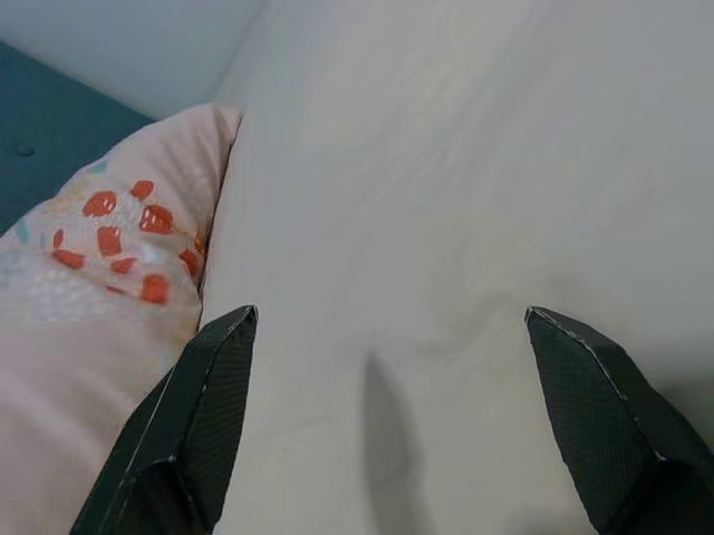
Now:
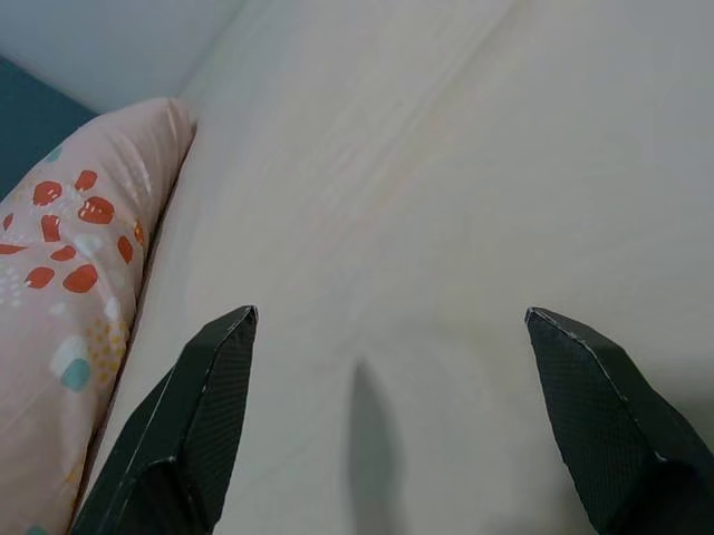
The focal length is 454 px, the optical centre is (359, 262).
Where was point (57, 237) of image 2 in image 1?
[117, 250]
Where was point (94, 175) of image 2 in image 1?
[150, 184]
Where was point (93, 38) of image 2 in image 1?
[148, 59]
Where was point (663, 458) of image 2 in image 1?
on the gripper
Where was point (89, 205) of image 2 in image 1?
[149, 215]
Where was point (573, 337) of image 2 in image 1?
on the gripper
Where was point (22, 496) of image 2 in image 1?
hidden
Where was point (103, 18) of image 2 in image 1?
[155, 39]
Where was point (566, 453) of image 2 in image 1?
on the gripper
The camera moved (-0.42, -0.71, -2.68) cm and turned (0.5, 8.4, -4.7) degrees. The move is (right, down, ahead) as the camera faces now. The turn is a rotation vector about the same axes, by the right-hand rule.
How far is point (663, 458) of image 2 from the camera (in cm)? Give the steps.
In image 1: it moves with the camera, so can't triangulate
Depth by eye ≈ 6.5 cm
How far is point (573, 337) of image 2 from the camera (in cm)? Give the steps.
In image 1: it moves with the camera, so can't triangulate
Depth by eye ≈ 9.0 cm
